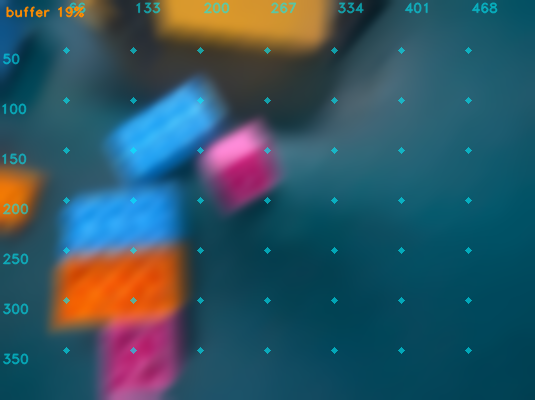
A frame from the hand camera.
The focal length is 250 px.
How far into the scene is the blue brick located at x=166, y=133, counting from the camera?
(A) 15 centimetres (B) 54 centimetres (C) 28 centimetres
A
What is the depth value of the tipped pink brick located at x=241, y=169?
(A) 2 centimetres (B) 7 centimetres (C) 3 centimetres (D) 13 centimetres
D
